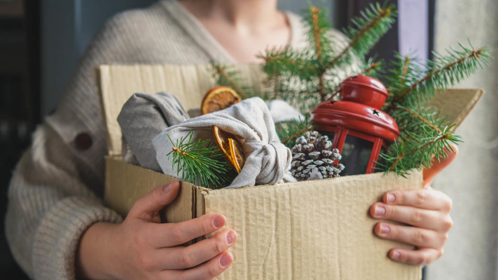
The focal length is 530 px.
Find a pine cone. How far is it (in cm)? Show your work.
Position in the image: (314, 157)
Edges: (292, 147), (342, 170)
Span in the image = sqrt((342 - 292)**2 + (170 - 147)**2) = 55 px
Actual span ~ 5.3 cm
Depth = focal length * actual span / span in the image = 530 * 5.3 / 55 = 51.1 cm
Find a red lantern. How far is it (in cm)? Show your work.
Position in the image: (357, 123)
Edges: (356, 76), (359, 173)
Span in the image = sqrt((359 - 356)**2 + (173 - 76)**2) = 97 px
Actual span ~ 10.1 cm
Depth = focal length * actual span / span in the image = 530 * 10.1 / 97 = 55.2 cm
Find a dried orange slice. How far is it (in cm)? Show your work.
Position in the image: (230, 148)
Edges: (215, 125), (241, 168)
Span in the image = sqrt((241 - 215)**2 + (168 - 125)**2) = 50 px
Actual span ~ 4.5 cm
Depth = focal length * actual span / span in the image = 530 * 4.5 / 50 = 47.7 cm
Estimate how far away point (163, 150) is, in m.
0.494
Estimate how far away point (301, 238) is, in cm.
49.6
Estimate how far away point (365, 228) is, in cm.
53.8
